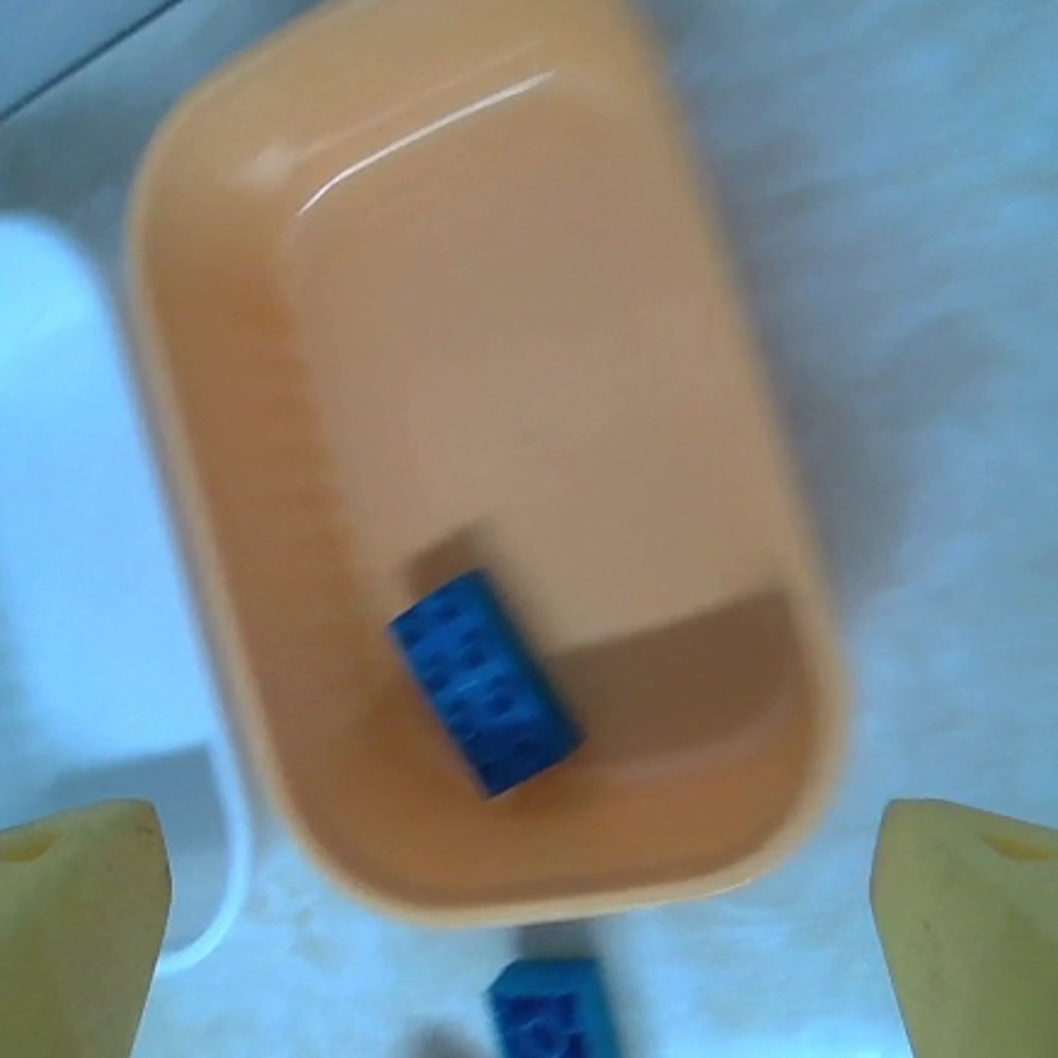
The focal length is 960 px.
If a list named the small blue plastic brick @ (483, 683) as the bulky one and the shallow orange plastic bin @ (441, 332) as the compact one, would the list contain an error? Yes
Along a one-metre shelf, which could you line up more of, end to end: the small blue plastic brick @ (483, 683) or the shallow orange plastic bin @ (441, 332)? The small blue plastic brick
